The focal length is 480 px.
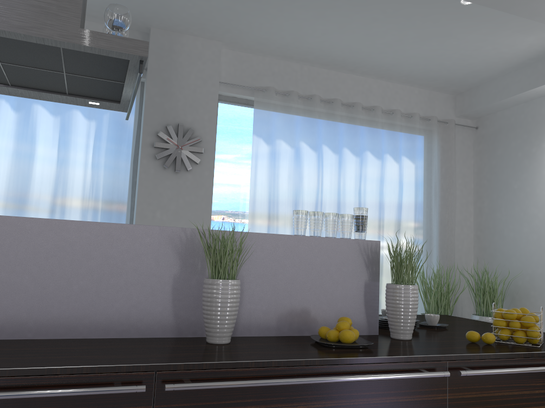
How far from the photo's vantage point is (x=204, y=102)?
5071 mm

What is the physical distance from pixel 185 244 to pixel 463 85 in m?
5.25

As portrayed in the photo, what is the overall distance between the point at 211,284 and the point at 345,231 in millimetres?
763

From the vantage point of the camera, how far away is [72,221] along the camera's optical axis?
6.07 ft

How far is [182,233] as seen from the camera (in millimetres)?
1996

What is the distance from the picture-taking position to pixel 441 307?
540 cm

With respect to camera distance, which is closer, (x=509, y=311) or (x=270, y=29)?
(x=509, y=311)

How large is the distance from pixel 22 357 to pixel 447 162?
5.75 metres

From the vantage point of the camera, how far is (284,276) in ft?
7.02

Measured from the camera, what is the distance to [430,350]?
1916mm

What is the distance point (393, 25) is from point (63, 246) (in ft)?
13.0

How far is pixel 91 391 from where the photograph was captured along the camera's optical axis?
4.41 ft

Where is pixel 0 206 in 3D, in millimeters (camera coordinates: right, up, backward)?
(-2461, -27, -4338)

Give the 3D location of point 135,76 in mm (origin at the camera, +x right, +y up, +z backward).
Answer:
(-662, 615, -2312)

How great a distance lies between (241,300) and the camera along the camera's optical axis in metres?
2.06

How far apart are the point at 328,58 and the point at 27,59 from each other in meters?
3.87

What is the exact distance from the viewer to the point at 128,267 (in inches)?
75.1

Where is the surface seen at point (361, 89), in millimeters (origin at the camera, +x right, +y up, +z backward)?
(1107, 1430, -5966)

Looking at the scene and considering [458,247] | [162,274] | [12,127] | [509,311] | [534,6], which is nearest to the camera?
[162,274]

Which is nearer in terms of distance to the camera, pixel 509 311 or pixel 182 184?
pixel 509 311

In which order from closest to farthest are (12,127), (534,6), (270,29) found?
(534,6) < (12,127) < (270,29)

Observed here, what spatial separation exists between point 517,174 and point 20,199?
215 inches
